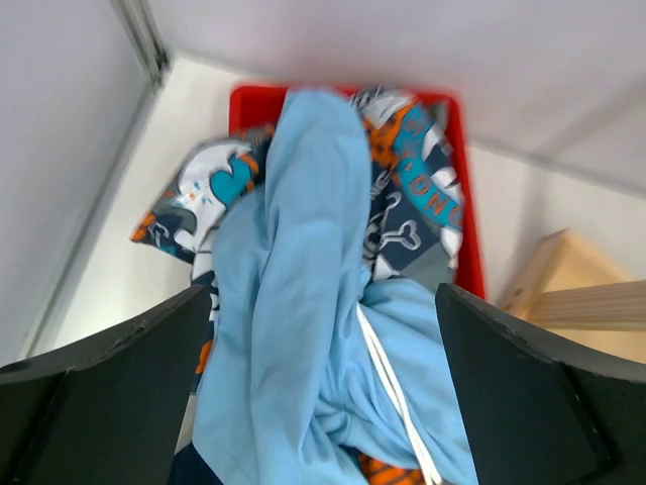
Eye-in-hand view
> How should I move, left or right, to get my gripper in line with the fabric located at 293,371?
left
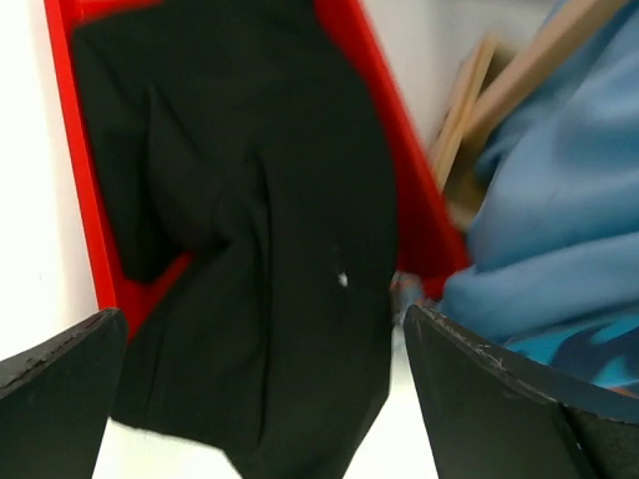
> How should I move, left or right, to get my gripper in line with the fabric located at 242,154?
left
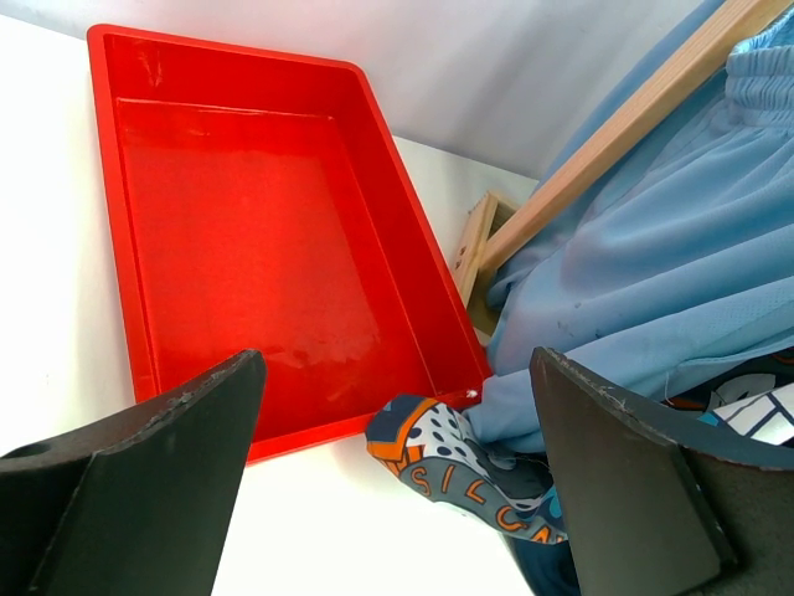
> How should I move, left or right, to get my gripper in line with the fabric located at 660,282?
right
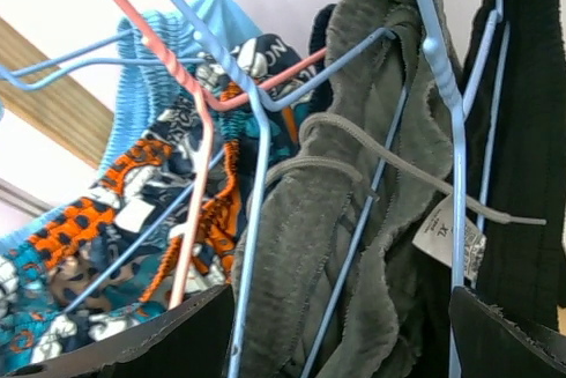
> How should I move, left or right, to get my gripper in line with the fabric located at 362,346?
right
